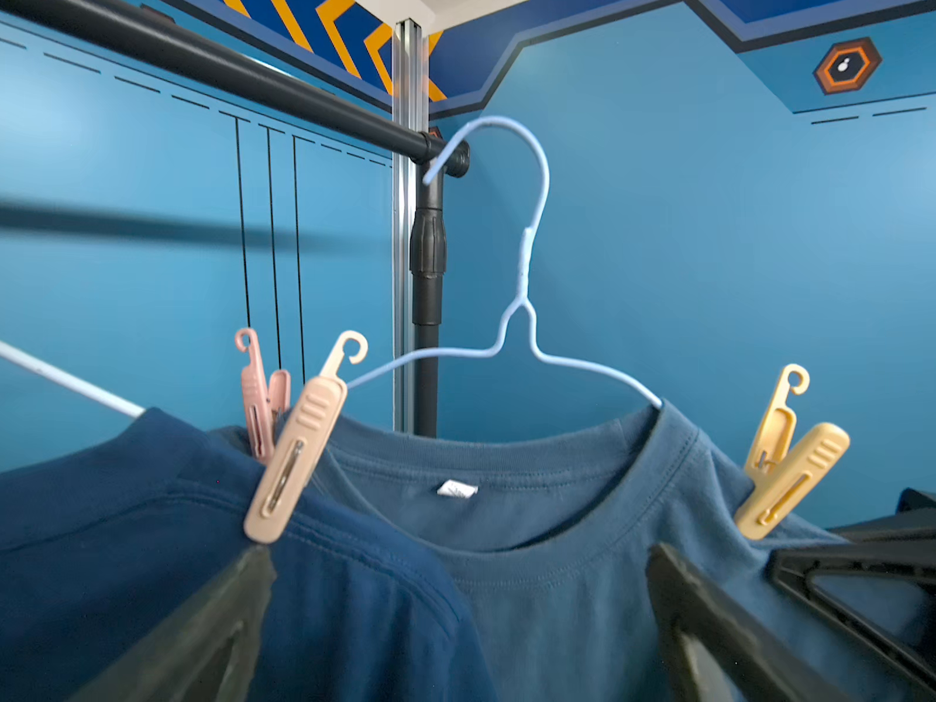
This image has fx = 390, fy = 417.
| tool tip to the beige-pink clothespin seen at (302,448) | 0.073 meters |
